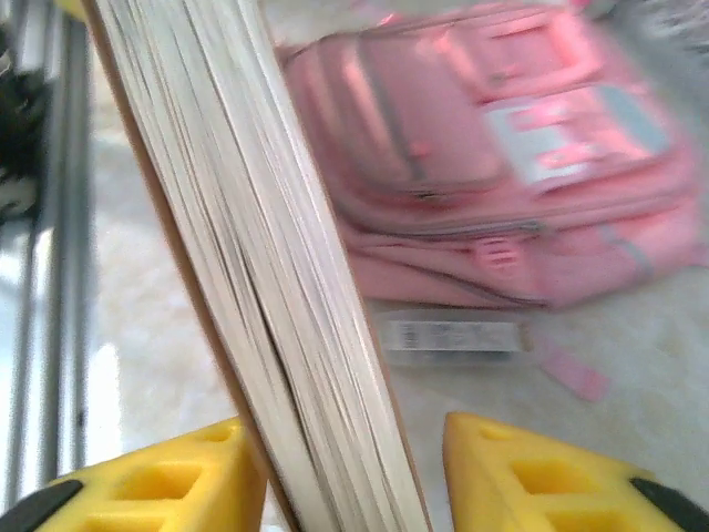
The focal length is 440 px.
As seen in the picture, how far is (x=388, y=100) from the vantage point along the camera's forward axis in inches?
16.05

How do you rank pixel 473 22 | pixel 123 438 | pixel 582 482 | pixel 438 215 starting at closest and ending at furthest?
pixel 582 482, pixel 123 438, pixel 438 215, pixel 473 22

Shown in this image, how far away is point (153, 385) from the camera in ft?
1.026

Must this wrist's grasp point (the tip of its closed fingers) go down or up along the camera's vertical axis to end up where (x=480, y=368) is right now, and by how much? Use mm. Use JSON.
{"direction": "down", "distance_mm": 42}

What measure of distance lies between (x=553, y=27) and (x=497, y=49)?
0.076m

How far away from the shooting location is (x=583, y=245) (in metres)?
0.358

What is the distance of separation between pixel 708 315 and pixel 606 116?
20.7 centimetres

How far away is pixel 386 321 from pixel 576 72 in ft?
1.116

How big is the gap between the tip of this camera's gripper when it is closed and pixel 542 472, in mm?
37

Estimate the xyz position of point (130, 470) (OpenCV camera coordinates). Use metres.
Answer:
(-0.035, 0.031, 0.068)

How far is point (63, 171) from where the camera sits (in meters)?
0.406

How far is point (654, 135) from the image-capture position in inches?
15.95

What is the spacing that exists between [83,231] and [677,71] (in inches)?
28.44

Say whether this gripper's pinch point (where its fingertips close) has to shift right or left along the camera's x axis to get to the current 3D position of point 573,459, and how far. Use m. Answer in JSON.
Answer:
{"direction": "right", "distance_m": 0.035}

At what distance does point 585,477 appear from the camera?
68 mm

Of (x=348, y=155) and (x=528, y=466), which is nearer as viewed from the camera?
(x=528, y=466)

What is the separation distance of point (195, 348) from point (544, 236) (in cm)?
29.4

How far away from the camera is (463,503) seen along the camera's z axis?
0.281ft

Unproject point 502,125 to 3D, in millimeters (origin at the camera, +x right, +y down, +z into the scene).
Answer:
(141, -138, 414)

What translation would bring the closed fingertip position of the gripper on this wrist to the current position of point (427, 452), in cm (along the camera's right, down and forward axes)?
(5.0, 9.3, 21.3)

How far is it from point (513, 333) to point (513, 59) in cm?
30.8

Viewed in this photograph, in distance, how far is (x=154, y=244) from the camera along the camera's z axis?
0.373 metres

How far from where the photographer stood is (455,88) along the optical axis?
433 millimetres

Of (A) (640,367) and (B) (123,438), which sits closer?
(B) (123,438)

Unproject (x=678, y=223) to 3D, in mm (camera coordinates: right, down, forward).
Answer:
(282, -41, 375)

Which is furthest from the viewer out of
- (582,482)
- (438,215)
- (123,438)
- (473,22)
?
(473,22)

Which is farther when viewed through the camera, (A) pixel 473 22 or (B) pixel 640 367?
(A) pixel 473 22
